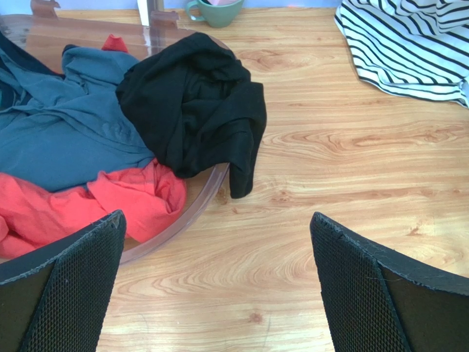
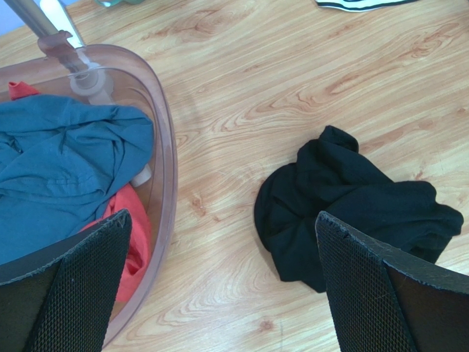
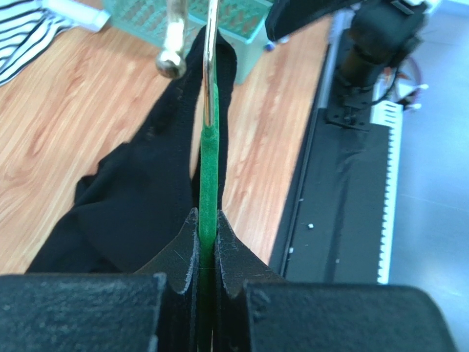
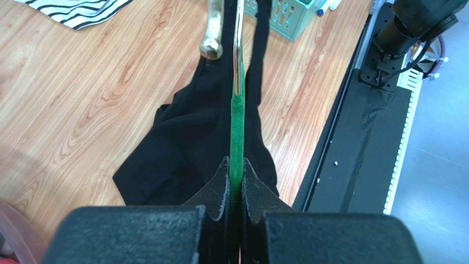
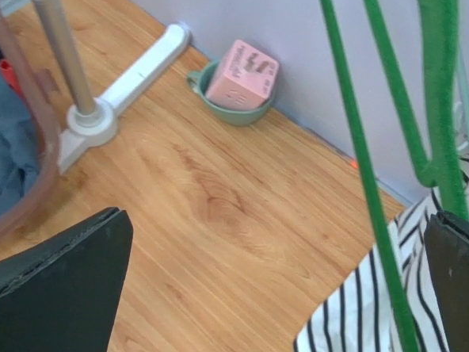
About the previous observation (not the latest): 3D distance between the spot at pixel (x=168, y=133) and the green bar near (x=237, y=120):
269 mm.
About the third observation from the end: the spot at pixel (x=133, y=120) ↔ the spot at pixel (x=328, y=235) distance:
323 mm.
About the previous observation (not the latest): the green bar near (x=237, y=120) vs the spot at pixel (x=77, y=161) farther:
The spot at pixel (x=77, y=161).
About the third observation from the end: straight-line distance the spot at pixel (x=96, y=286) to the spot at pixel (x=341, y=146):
492 mm.
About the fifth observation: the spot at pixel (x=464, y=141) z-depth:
333 mm.
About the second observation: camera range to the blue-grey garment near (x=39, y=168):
384 mm.
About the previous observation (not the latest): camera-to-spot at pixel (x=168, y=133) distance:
361 mm.
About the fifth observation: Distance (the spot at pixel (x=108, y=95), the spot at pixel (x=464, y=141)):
472 mm.
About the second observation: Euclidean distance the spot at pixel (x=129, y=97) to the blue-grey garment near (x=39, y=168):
143 mm.
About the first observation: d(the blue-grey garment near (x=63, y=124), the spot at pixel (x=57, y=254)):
375 mm.
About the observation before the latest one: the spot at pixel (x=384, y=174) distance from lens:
404 mm.
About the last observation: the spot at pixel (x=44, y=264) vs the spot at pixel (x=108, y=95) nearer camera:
The spot at pixel (x=44, y=264).
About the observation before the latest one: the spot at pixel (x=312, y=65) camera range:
456 mm.
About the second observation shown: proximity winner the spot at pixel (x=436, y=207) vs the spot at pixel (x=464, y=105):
The spot at pixel (x=436, y=207).
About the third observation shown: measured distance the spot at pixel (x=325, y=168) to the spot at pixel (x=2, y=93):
501 mm.
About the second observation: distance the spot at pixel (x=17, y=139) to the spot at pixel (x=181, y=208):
235 mm.
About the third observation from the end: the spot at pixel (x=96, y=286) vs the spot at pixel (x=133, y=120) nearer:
The spot at pixel (x=96, y=286).
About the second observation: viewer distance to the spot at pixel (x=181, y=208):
424 mm.
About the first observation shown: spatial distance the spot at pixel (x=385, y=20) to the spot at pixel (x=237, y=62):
419 mm.
